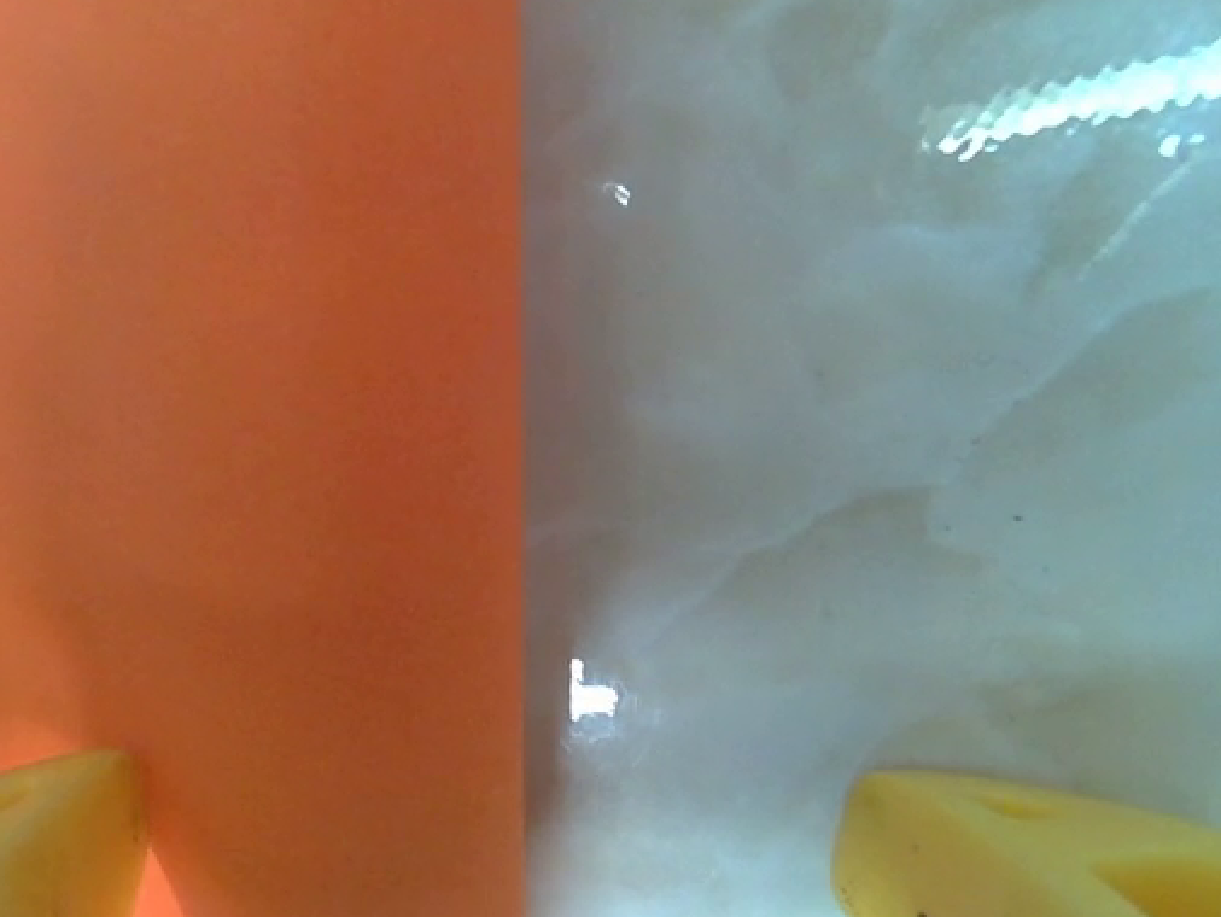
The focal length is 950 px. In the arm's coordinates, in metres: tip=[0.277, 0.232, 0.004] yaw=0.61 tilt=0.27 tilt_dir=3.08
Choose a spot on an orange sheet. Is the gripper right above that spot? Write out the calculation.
Orange sheet: at (124, 155)
Going straight down, the gripper lands at: (509, 795)
Error right in the picture ≈ -0.031 m
Error up in the picture ≈ 0.061 m
Picture right, in the arm's axes = (cos(yaw), sin(yaw)) = (cos(0.61), sin(0.61)) = (0.820, 0.573)
Picture up, in the arm's axes = (-sin(yaw), cos(yaw)) = (-0.573, 0.820)
Move = error right × picture right + error up × picture up = -0.031 × (0.820, 0.573) + 0.061 × (-0.573, 0.820) = (-0.060, 0.032) m
Goal = tip + move = (0.277, 0.232) + (-0.060, 0.032) = (0.217, 0.264) m
Length of the move = √((-0.060)² + 0.032²) = 0.068 m
Lined up (within 0.02 m)? 0.068 ≥ 0.02, so no
